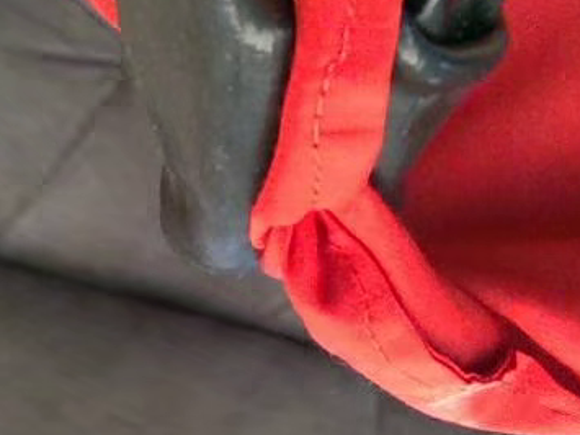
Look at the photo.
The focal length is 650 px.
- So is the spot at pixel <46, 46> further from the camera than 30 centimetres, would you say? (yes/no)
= yes
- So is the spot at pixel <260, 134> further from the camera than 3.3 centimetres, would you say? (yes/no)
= yes
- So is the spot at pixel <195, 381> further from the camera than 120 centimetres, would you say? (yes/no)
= no
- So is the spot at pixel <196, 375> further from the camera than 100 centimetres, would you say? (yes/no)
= no
